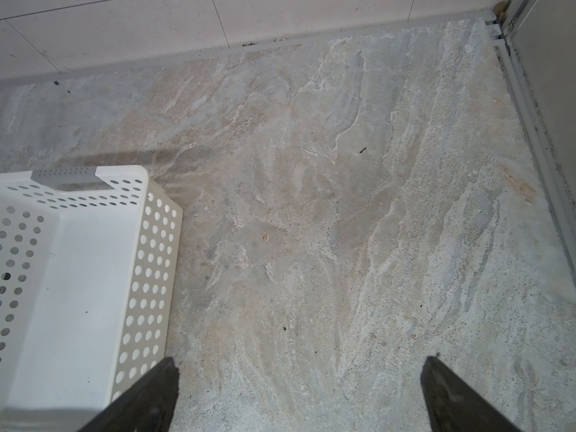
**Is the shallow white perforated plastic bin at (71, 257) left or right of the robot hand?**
left

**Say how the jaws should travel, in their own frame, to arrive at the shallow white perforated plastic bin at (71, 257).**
left: 315 mm, down: 101 mm and forward: 222 mm

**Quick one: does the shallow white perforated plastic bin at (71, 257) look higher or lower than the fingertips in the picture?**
higher

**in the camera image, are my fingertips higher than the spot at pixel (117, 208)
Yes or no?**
no

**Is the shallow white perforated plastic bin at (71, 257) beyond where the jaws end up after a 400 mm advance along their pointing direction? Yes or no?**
no

